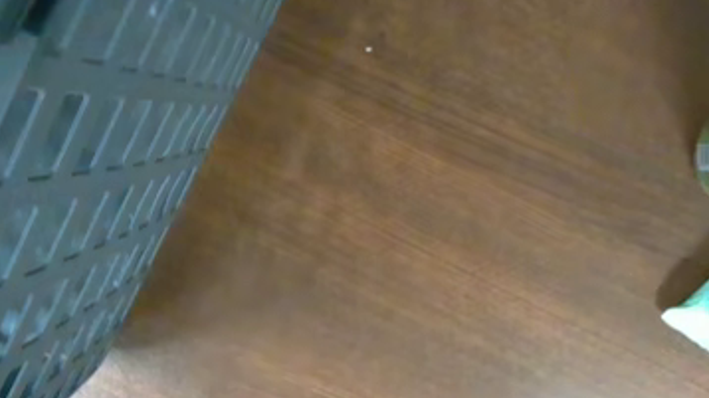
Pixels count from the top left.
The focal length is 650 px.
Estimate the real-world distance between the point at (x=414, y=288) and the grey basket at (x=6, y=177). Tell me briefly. Estimated: 25.5 centimeters.
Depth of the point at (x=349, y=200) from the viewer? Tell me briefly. It's roughly 39.6 centimeters from the lens.
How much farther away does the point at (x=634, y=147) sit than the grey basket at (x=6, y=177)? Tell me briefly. 18.8 centimeters behind.
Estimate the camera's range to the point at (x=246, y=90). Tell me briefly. It's 40.1 centimeters away.
